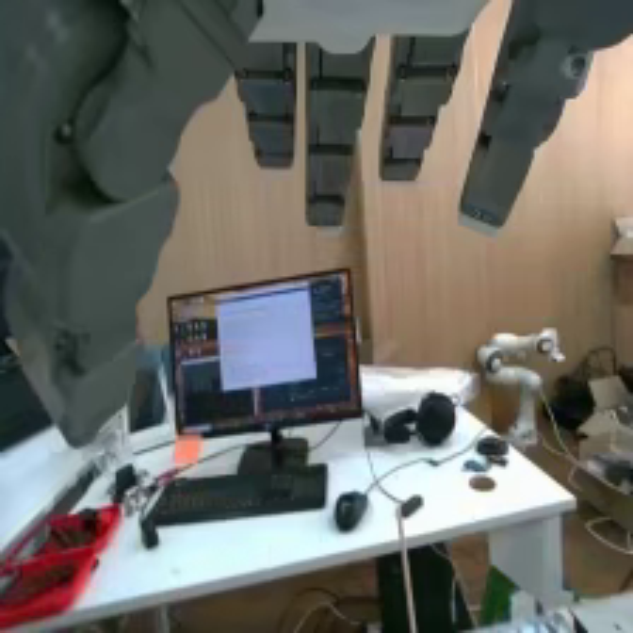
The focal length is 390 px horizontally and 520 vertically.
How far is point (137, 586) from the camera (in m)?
0.74
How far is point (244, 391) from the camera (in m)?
1.11
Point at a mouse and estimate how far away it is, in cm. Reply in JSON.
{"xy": [351, 510], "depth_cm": 81.7}
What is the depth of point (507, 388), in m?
2.78
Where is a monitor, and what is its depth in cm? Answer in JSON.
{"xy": [272, 357], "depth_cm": 110.9}
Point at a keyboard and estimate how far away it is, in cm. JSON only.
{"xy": [300, 490], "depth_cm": 94.4}
